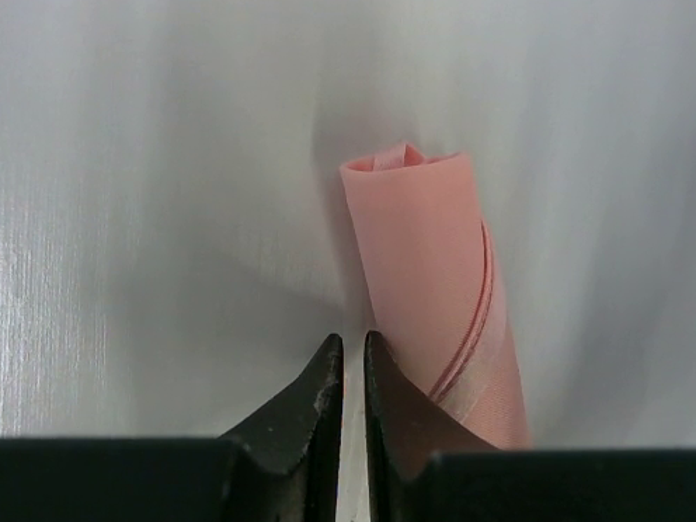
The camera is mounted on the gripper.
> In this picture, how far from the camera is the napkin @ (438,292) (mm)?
roughly 142 mm
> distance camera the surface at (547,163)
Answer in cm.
roughly 17.5 cm
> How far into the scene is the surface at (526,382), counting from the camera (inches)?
roughly 7.2 in
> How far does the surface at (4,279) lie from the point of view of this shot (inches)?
roughly 4.6 in
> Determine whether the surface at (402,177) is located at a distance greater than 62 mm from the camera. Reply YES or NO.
YES
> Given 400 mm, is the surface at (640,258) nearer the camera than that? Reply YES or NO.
YES
